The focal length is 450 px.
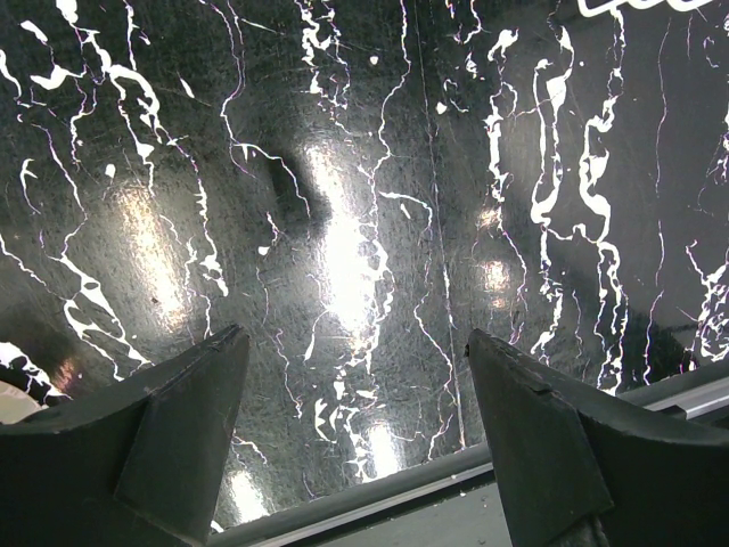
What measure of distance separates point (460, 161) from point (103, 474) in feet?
0.85

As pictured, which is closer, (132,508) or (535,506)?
(132,508)

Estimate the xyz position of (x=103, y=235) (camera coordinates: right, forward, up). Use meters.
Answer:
(-0.144, 0.242, 0.023)

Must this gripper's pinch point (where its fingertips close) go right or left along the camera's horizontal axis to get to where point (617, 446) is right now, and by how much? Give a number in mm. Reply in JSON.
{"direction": "right", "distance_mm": 39}

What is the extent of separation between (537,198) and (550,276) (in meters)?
0.06

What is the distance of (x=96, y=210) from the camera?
23.7cm

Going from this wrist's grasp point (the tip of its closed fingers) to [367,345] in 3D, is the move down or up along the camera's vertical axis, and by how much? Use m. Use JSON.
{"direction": "down", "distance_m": 0.027}

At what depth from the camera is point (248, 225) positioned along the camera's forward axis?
0.852 ft

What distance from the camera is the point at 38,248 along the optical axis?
236mm

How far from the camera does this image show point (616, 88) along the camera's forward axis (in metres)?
0.29

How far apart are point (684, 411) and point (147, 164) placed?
0.48 meters

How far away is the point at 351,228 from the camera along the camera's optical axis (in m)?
0.28

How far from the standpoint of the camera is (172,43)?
22.3cm

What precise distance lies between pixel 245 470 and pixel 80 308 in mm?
153

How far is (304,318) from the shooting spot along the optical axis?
0.29 m

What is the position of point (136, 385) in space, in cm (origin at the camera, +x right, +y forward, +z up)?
(-4.7, 9.0, -2.2)

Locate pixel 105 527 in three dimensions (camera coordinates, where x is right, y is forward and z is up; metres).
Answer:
(-0.041, 0.069, -0.039)

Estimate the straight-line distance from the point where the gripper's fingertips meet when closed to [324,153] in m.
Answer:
0.14

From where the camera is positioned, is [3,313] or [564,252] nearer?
[3,313]

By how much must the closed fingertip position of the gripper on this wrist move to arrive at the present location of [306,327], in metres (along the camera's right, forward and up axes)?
(-0.036, 0.139, -0.013)

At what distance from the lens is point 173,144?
237 millimetres

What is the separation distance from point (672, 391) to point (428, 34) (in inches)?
14.64

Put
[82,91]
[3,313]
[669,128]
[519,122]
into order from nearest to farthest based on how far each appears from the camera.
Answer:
[82,91] < [3,313] < [519,122] < [669,128]

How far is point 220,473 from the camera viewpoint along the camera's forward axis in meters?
0.12

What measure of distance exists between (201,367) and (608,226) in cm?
31.4

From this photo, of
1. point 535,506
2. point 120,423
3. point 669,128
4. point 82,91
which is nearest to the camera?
point 120,423

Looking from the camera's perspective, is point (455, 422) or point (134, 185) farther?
point (455, 422)
